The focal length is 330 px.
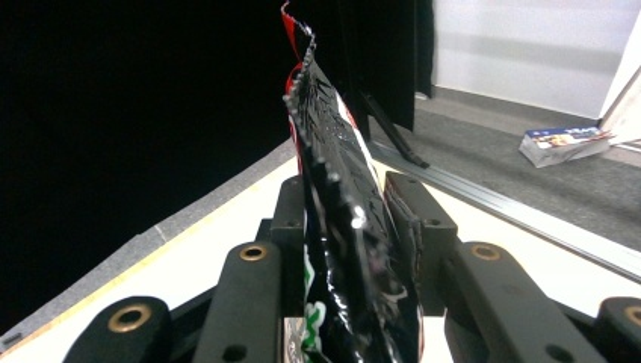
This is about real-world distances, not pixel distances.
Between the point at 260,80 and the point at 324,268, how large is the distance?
114.6 centimetres

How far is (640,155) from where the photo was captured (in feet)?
4.07

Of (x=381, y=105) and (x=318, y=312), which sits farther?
(x=381, y=105)

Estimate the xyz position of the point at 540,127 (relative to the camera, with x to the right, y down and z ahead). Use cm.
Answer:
(96.0, -23.2, 142.1)

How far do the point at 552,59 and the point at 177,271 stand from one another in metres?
1.55

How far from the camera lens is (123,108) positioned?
89.0cm

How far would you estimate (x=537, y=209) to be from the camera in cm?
114.6

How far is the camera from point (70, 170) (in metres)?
0.87

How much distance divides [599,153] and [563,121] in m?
0.19

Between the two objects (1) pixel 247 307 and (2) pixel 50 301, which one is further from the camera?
(2) pixel 50 301

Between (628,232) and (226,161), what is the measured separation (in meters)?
1.33

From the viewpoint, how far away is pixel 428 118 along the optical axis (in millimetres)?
1684

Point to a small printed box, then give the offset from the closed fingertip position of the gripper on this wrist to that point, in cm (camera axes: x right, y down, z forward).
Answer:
[564,144], offset (91.6, -14.5, 112.0)

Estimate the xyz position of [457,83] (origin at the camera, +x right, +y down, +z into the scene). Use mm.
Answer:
(711, -503, 1695)

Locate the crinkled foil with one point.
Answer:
(340,227)

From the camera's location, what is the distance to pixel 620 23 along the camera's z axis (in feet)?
3.65

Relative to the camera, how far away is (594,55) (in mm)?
1209

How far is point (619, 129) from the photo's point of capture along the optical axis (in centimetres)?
133.1
